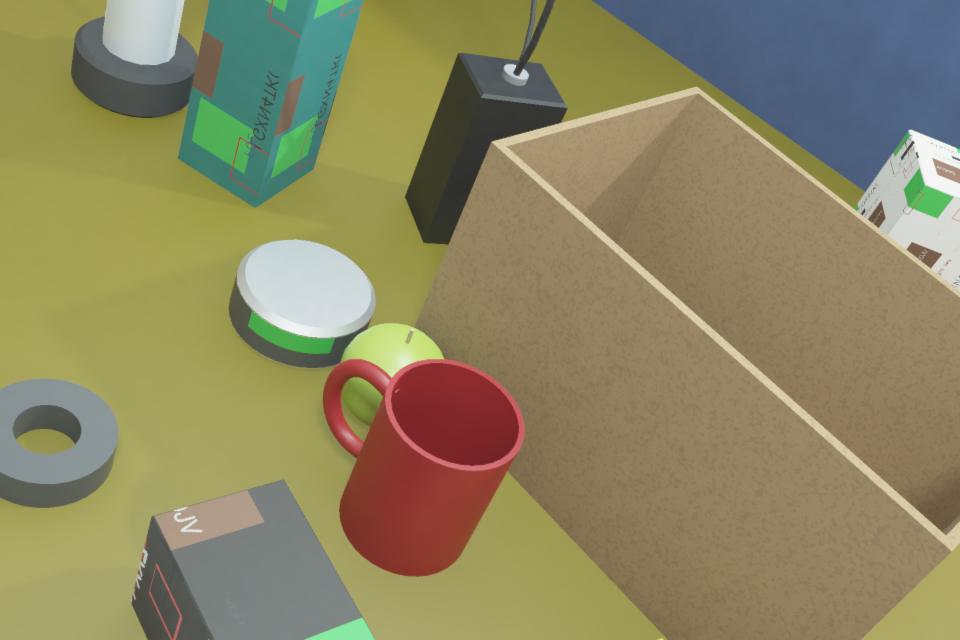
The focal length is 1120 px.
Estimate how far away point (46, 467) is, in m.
0.540
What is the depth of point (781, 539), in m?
0.544
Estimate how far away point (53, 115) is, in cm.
76.3
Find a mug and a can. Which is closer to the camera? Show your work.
Mug: pixel (406, 484), depth: about 54.5 cm
Can: pixel (300, 303), depth: about 65.9 cm
Compare the depths: 54.5 < 65.9
Closer: mug
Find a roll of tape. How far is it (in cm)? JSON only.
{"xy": [63, 468], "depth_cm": 54.3}
